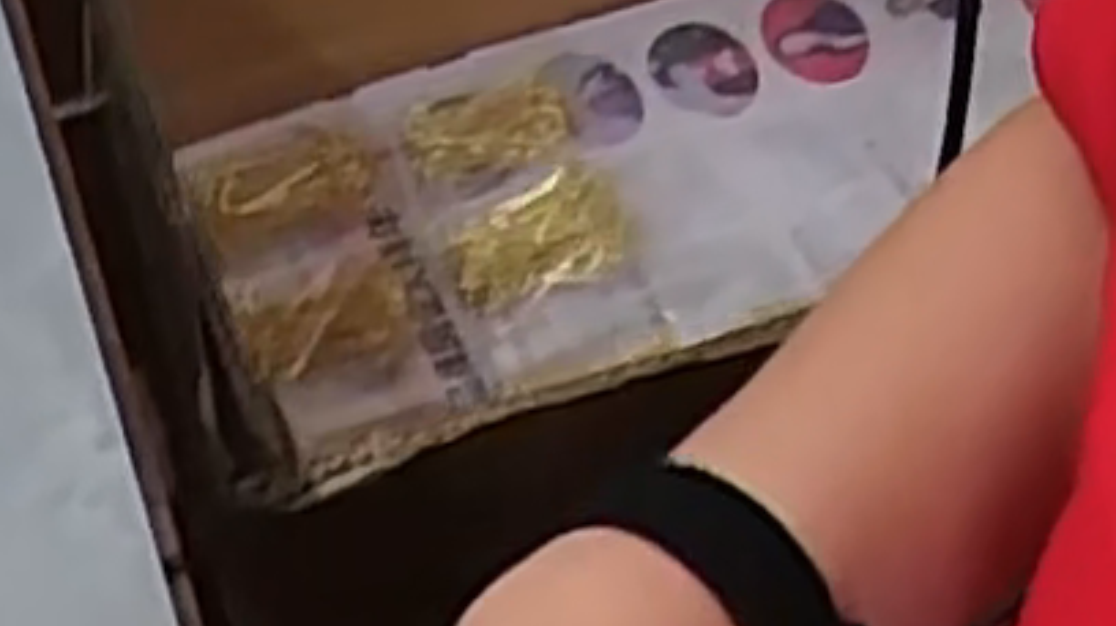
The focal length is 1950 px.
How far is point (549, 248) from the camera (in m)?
0.777
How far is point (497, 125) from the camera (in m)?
0.830
